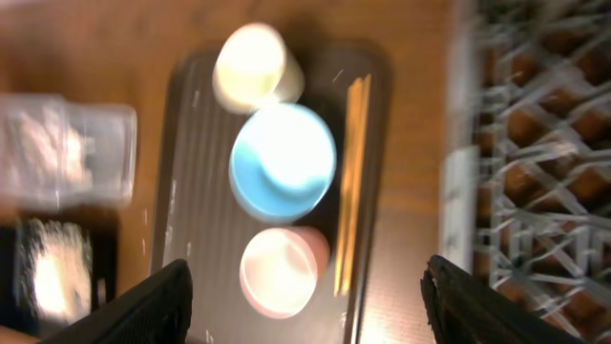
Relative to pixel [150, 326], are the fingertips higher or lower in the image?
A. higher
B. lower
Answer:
A
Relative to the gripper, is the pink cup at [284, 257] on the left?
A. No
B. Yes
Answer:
B
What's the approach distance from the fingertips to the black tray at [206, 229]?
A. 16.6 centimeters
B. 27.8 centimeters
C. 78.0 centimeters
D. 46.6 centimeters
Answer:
B
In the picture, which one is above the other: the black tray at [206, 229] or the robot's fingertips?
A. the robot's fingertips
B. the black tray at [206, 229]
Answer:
B
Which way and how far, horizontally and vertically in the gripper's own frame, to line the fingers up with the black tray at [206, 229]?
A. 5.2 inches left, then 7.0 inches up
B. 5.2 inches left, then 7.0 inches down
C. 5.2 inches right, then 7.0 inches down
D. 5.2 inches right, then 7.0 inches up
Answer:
B
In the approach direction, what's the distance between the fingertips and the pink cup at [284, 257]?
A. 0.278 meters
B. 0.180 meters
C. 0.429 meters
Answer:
B
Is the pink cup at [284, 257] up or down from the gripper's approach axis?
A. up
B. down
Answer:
B
